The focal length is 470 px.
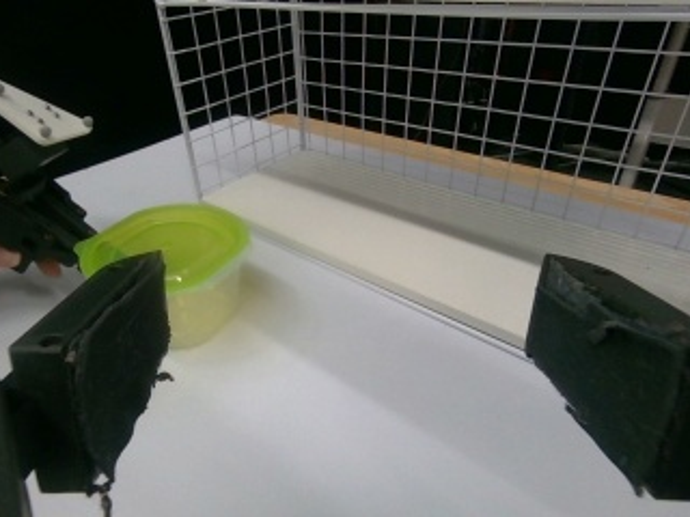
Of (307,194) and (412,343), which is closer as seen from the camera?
(412,343)

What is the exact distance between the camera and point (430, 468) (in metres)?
0.232

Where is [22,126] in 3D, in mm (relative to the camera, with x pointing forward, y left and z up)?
(259, 191, 79)

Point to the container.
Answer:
(171, 259)

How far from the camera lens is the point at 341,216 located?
1.363 feet

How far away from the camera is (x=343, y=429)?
0.250 metres

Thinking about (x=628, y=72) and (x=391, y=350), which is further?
(x=628, y=72)

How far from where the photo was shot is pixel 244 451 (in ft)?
0.782

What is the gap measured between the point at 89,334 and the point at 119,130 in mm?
842

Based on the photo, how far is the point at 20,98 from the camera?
27.2 centimetres

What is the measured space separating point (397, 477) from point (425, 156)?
39.6 cm

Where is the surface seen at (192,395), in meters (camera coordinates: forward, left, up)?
(0.268, 0.090, -0.081)

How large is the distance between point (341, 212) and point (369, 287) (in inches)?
3.76

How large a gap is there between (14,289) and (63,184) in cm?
21.4

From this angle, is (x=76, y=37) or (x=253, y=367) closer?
(x=253, y=367)

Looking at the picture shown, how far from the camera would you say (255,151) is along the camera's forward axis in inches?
22.90

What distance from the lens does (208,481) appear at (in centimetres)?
22.4

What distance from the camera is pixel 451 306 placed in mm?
314
